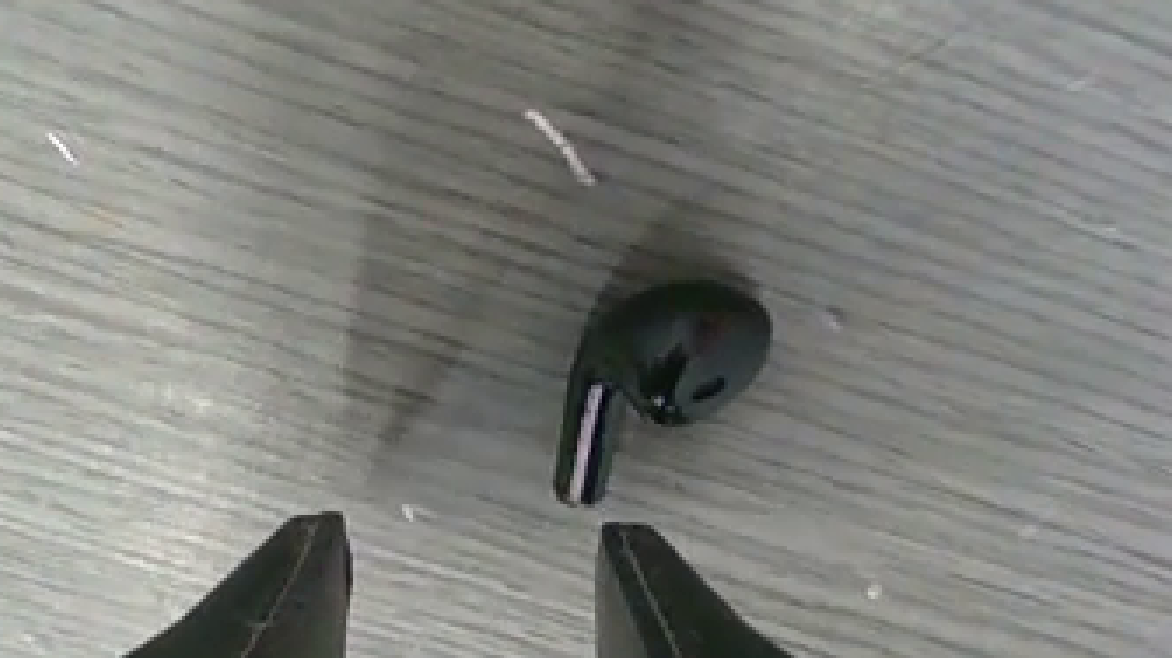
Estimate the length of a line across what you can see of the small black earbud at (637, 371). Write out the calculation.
Physical span: about 1.4 cm
Edges: (599, 320), (679, 426)
Span in pixels = sqrt((679 - 599)^2 + (426 - 320)^2) = 133 px
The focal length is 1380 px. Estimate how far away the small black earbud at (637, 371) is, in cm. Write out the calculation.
Distance from the camera = focal length * physical span / span in pixels = 1380 * 1.4 / 133 = 14.5 cm
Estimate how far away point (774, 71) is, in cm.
12.4
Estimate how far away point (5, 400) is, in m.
0.16
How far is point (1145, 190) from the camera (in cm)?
12.9
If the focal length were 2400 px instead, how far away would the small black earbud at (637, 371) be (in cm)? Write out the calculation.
Distance from the camera = focal length * physical span / span in pixels = 2400 * 1.4 / 133 = 25.3 cm
